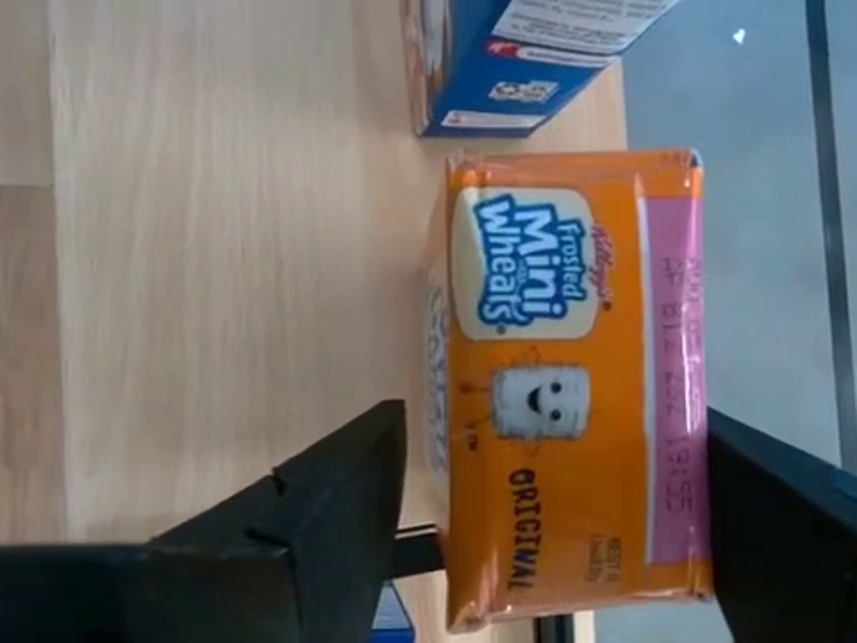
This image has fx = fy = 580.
| Vertical end effector aim correction toward the blue cereal box at (506,56) (wrist cam) | Up. |
| lateral and vertical gripper move to the orange cereal box at (566,402) | Right 0.1 centimetres, up 1.6 centimetres. |
| gripper lateral delta to the blue cereal box at (506,56) | Left 0.6 centimetres. |
